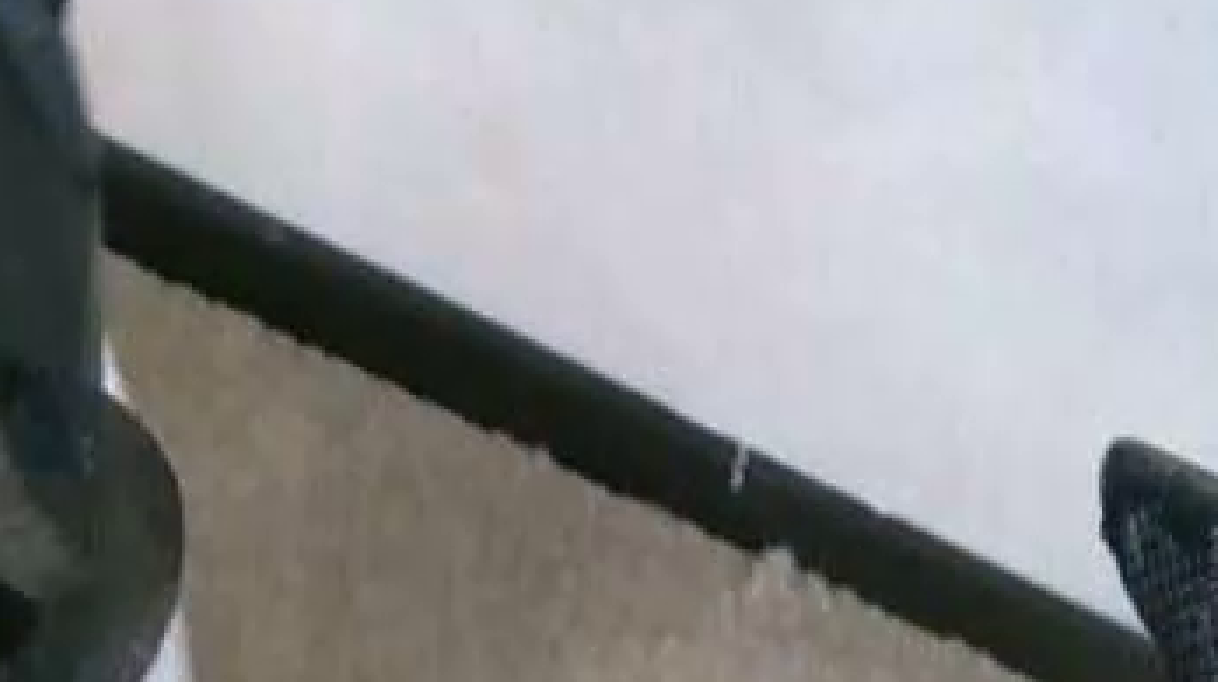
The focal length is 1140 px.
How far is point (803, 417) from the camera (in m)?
0.520
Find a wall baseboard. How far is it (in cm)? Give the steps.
Position in the image: (180, 229)
Edges: (623, 495), (664, 410)
Span in pixels = √((664 - 623)² + (495 - 410)²) = 94 px
True span ≈ 4.6 cm
Distance = focal length × true span / span in pixels = 1140 × 4.6 / 94 = 55.8 cm
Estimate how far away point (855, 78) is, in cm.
39.6
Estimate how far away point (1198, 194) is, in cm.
39.1
